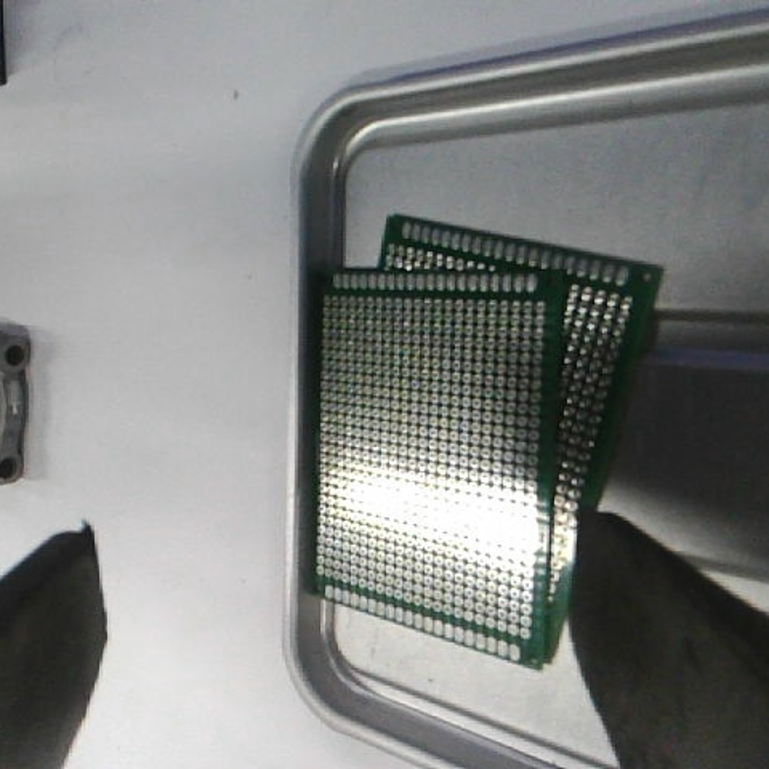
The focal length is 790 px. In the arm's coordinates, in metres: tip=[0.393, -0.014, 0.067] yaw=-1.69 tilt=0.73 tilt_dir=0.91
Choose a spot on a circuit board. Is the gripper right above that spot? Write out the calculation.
Circuit board: pixel (447, 457)
Spot straight below the gripper: (513, 516)
Offset right in the image ≈ -0.015 m
Offset up in the image ≈ 0.010 m
Image right, in the arm's axes = (cos(yaw), sin(yaw)) = (cos(-1.69), sin(-1.69)) = (-0.119, -0.993)
Image up, in the arm's axes = (-sin(yaw), cos(yaw)) = (0.993, -0.119)
Move = offset right * image right + offset up * image up = -0.015 * (-0.119, -0.993) + 0.010 * (0.993, -0.119) = (0.012, 0.014) m
Target = tip + move = (0.393, -0.014) + (0.012, 0.014) = (0.405, 0.000) m
Length of the move = sqrt(0.012^2 + 0.014^2) = 0.018 m
Lined up (within 0.02 m)? 0.018 < 0.02, so yes
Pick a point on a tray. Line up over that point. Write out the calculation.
Tray: pixel (486, 87)
Spot straight below the gripper: (513, 516)
Offset right in the image ≈ -0.002 m
Offset up in the image ≈ 0.086 m
Image right, in the arm's axes = (cos(yaw), sin(yaw)) = (cos(-1.69), sin(-1.69)) = (-0.119, -0.993)
Image up, in the arm's axes = (-sin(yaw), cos(yaw)) = (0.993, -0.119)
Move = offset right * image right + offset up * image up = -0.002 * (-0.119, -0.993) + 0.086 * (0.993, -0.119) = (0.086, -0.008) m
Target = tip + move = (0.393, -0.014) + (0.086, -0.008) = (0.479, -0.022) m
Length of the move = sqrt(0.086^2 + (-0.008)^2) = 0.086 m
Lined up to begin with (within 0.02 m)? 0.086 >= 0.02, so no
